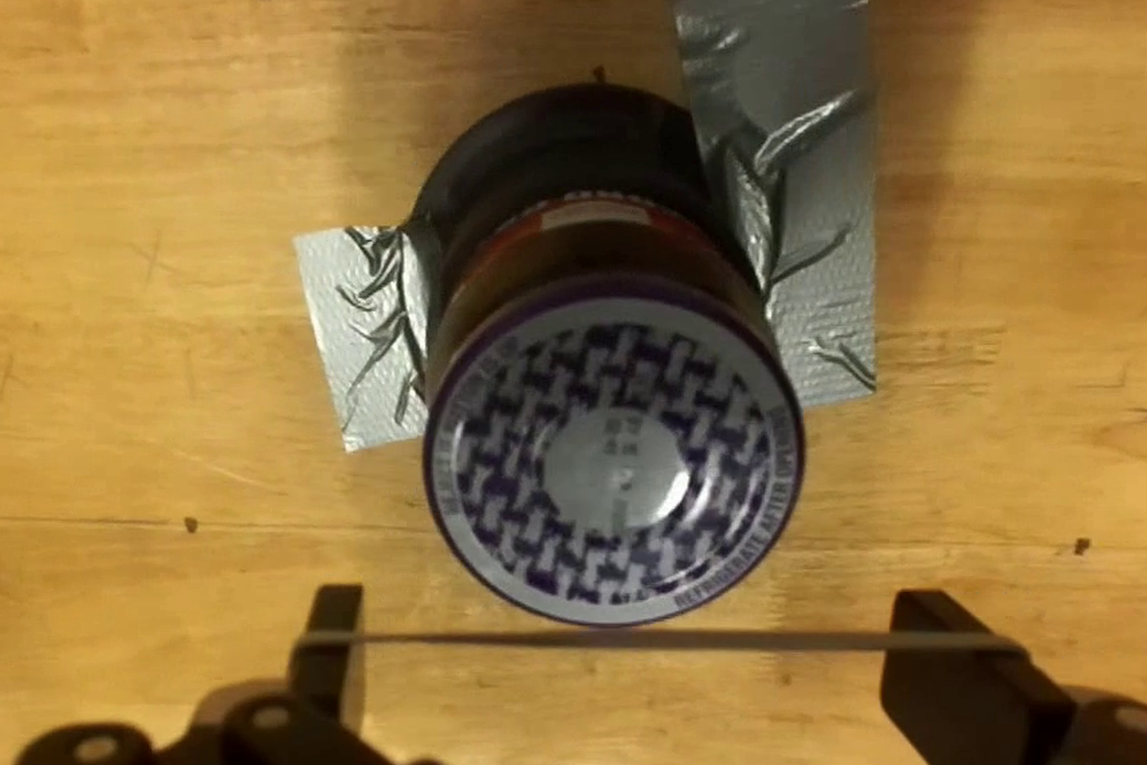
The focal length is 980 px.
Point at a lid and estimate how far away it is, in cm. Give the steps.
Location: (615, 427)
Endpoints: (425, 472), (800, 431)
Apparent size = sqrt((800 - 425)**2 + (472 - 431)**2) = 377 px
True size ~ 6.4 cm
Distance from the camera = focal length * true size / apparent size = 980 * 6.4 / 377 = 16.6 cm
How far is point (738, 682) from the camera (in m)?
0.352
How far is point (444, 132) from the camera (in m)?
0.278
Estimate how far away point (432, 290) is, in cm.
29.2
